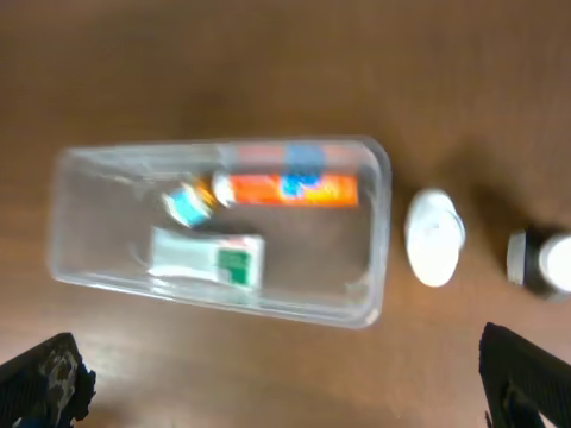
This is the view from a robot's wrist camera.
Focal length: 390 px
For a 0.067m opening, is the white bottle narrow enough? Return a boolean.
True

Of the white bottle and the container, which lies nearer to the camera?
The white bottle.

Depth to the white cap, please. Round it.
Approximately 0.21m.

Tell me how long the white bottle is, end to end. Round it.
Approximately 0.07m.

